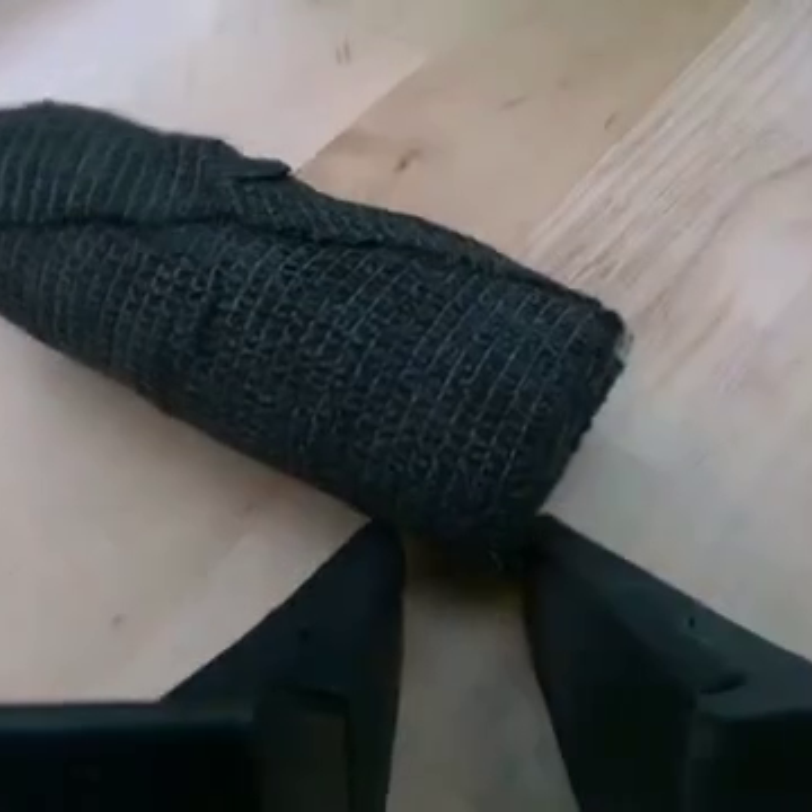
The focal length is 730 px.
> Move the jaws to point at the black roll: how far each way in centimeters? A rough figure will do.
left 3 centimeters, then up 3 centimeters
